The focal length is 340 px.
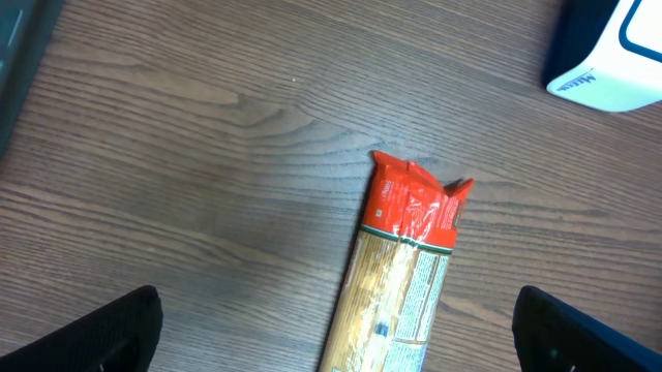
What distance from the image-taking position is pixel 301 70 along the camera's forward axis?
0.295m

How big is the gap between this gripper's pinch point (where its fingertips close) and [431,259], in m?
0.200

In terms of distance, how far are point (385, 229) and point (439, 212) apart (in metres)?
0.047

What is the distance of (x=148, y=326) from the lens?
90mm

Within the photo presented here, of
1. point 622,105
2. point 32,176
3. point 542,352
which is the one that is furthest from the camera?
point 622,105

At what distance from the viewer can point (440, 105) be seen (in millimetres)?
313

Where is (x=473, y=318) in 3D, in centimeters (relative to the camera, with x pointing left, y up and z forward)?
(-13.6, -12.7, 32.1)

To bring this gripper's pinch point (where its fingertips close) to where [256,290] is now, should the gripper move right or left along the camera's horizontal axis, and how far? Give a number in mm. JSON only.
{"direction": "left", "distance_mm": 66}

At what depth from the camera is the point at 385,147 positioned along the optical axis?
30.7cm

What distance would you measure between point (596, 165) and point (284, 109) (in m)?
0.315

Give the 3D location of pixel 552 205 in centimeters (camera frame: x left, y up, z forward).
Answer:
(-21.9, -1.8, 33.0)

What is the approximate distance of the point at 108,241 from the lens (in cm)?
27.7

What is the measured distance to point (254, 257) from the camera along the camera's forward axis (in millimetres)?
293

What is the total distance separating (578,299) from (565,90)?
8.19 inches

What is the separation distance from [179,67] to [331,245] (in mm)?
201

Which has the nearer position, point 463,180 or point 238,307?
point 238,307

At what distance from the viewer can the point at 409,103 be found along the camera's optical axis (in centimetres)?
30.9

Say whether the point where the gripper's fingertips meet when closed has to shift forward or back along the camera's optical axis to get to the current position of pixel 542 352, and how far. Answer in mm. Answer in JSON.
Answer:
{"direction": "back", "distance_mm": 19}

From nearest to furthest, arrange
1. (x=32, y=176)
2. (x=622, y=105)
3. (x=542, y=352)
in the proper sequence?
(x=542, y=352)
(x=32, y=176)
(x=622, y=105)

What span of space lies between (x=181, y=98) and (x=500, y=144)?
29.3 cm

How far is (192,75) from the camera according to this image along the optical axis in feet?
0.930

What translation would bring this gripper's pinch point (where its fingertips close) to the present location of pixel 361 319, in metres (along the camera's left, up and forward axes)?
(-0.025, -0.076, 0.181)

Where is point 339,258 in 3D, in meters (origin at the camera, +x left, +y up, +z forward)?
(-0.007, -0.065, 0.303)

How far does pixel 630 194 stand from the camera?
13.45 inches

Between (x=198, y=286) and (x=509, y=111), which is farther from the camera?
(x=509, y=111)

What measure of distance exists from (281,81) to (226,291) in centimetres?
19.0

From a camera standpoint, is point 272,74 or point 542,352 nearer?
point 542,352
